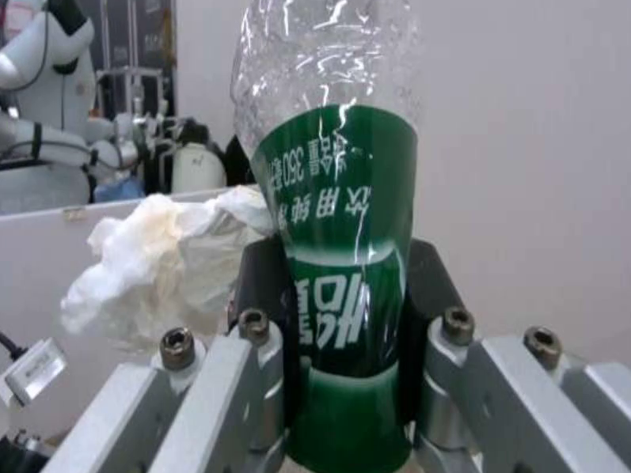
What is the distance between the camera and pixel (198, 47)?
193.9 centimetres
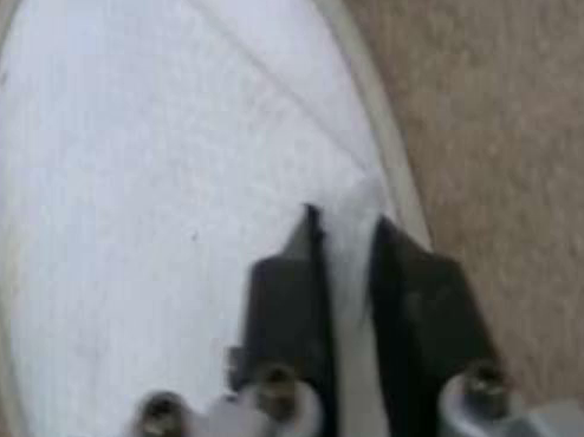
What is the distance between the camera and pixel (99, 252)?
15.3 centimetres
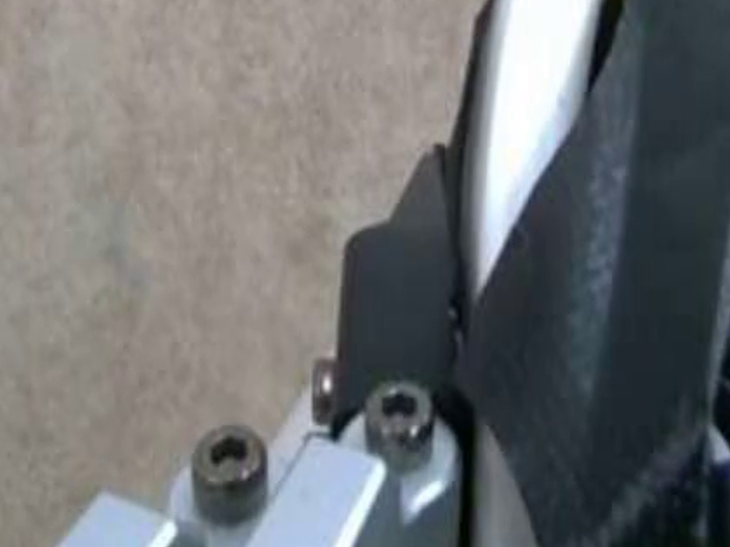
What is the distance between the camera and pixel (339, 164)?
66.1 centimetres
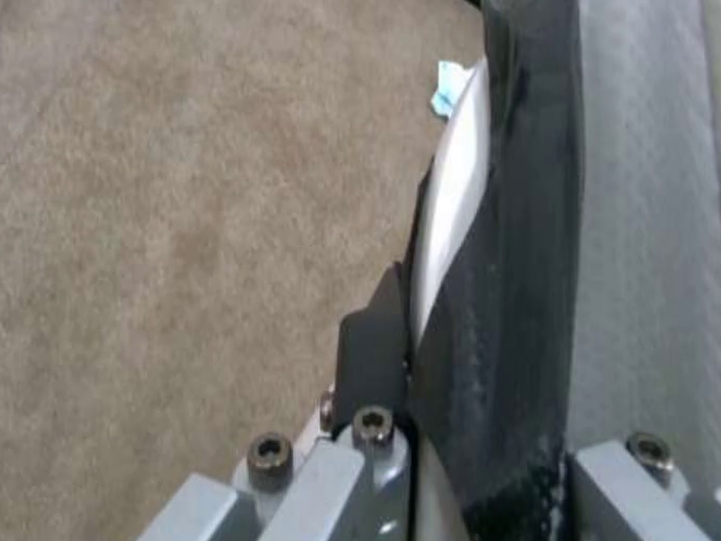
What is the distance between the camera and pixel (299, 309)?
56.7 centimetres
